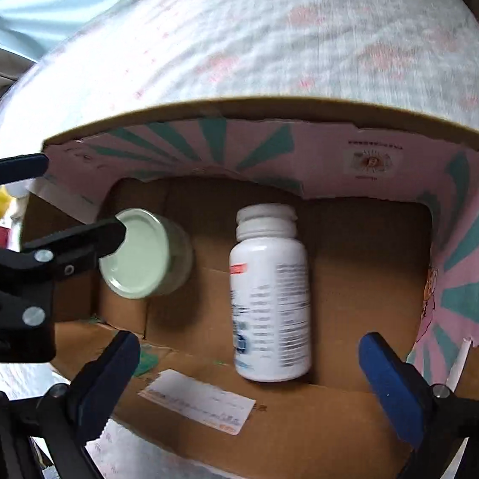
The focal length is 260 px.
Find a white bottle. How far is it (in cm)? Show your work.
Pixel: (269, 264)
Opposite edges: (264, 204), (274, 381)
Size in the image = √((274 − 264)² + (381 − 204)²) = 177 px
True size ≈ 10.7 cm
Depth = focal length × true size / size in the image = 260 × 10.7 / 177 = 15.7 cm
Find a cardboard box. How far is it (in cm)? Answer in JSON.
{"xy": [318, 433], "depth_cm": 11.4}
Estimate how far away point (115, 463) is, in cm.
23.0
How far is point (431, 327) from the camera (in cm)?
12.0
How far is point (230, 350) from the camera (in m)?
0.195
